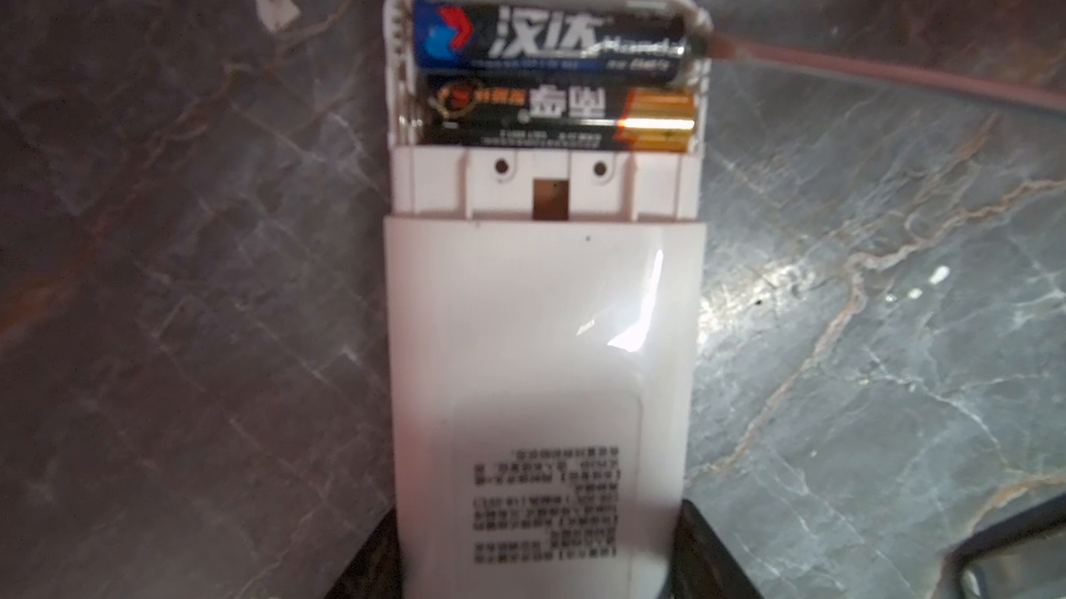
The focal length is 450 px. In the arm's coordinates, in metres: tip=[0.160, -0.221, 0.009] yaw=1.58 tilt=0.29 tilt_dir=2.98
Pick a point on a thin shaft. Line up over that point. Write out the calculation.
Thin shaft: pixel (983, 93)
Spot straight below the gripper: (533, 534)
Offset right in the image ≈ 0.088 m
Offset up in the image ≈ 0.083 m
Image right, in the arm's axes = (cos(yaw), sin(yaw)) = (cos(1.58), sin(1.58)) = (-0.009, 1.000)
Image up, in the arm's axes = (-sin(yaw), cos(yaw)) = (-1.000, -0.009)
Move = offset right * image right + offset up * image up = 0.088 * (-0.009, 1.000) + 0.083 * (-1.000, -0.009) = (-0.084, 0.087) m
Target = tip + move = (0.160, -0.221) + (-0.084, 0.087) = (0.076, -0.134) m
Length of the move = sqrt((-0.084)^2 + 0.087^2) = 0.121 m
Lined up already (within 0.02 m)? 0.121 >= 0.02, so no
